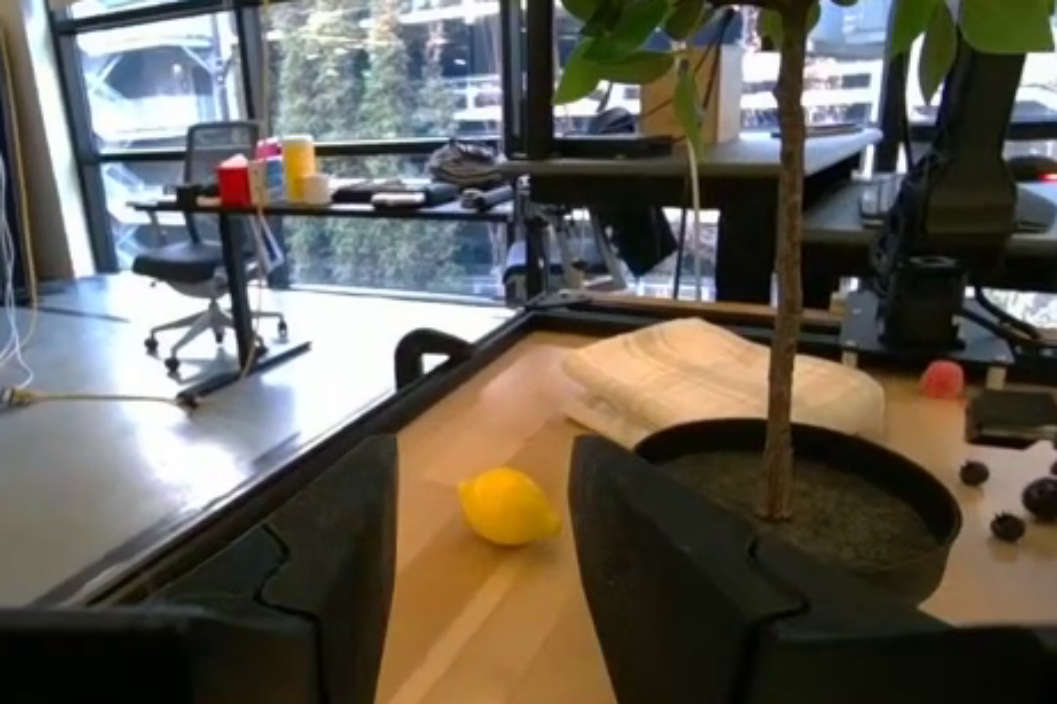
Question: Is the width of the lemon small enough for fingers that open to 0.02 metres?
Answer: No.

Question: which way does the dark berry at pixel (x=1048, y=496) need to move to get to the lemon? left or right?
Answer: Left.

